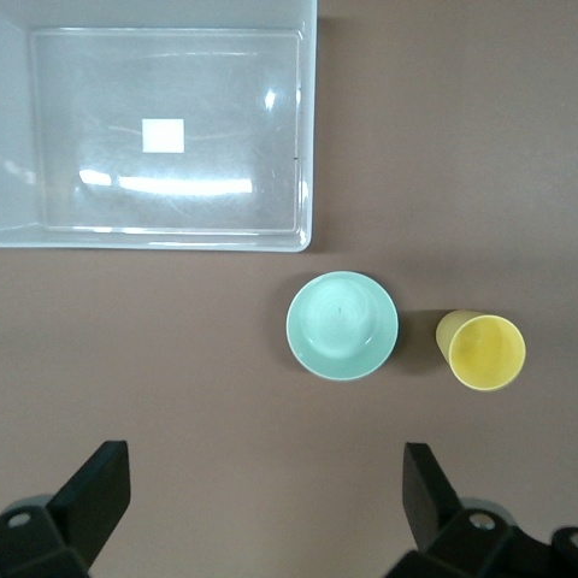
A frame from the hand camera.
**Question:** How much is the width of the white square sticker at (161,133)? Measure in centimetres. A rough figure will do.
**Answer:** 5 centimetres.

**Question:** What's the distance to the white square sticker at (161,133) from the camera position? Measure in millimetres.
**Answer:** 514 millimetres.

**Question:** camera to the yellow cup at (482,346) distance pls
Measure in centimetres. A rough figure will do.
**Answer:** 52 centimetres.

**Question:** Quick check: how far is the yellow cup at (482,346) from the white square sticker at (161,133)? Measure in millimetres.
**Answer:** 428 millimetres.

